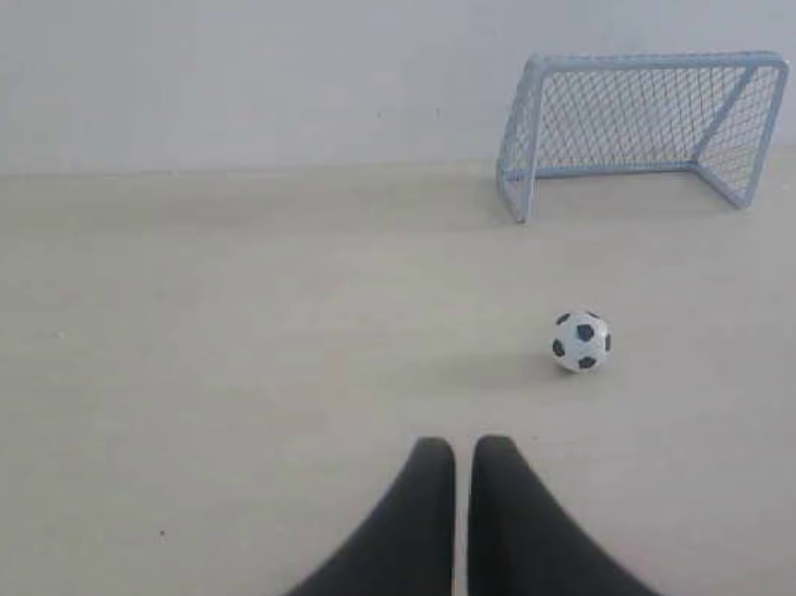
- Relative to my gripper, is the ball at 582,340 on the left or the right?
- Right.
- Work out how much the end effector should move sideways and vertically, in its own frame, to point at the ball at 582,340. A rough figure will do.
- Right: 6 centimeters / down: 8 centimeters.
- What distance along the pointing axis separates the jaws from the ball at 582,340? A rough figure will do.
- Approximately 28 centimeters.
